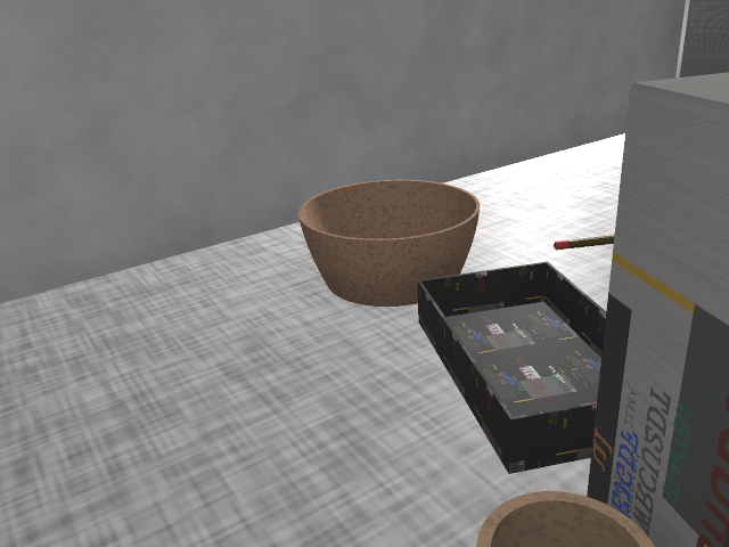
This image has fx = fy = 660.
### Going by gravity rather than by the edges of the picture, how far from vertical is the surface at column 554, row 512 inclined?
0°.

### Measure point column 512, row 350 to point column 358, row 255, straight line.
12.5 centimetres.

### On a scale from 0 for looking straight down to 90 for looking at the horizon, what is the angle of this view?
65°.

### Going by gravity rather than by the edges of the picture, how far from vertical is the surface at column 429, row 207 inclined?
14°.

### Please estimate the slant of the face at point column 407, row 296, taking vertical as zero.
21°.

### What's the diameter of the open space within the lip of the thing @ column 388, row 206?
13.7 centimetres.

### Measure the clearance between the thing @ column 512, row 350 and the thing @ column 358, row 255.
1.5 centimetres.

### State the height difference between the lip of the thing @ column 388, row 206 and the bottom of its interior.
5.8 centimetres.

